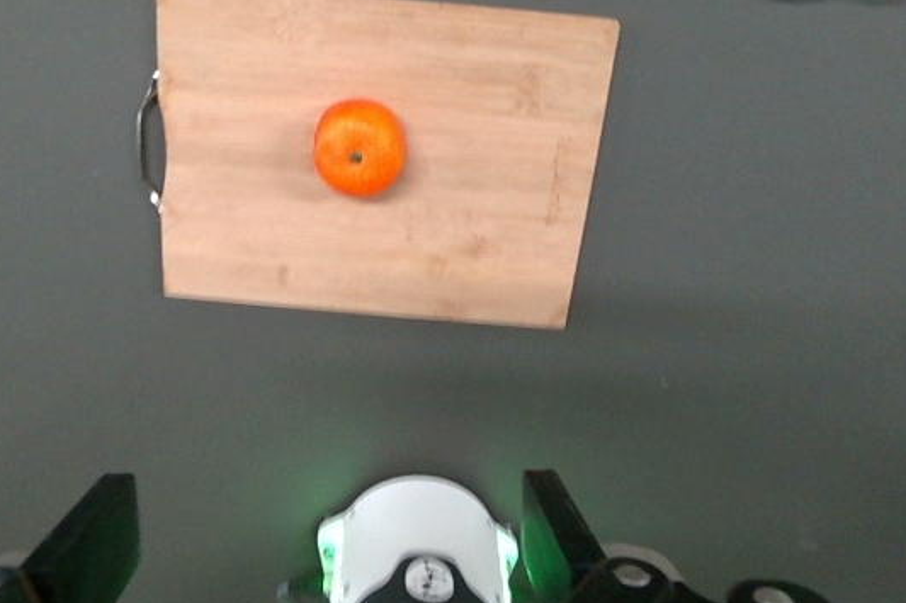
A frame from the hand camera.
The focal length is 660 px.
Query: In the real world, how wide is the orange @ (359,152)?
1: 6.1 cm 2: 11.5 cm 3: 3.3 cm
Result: 1
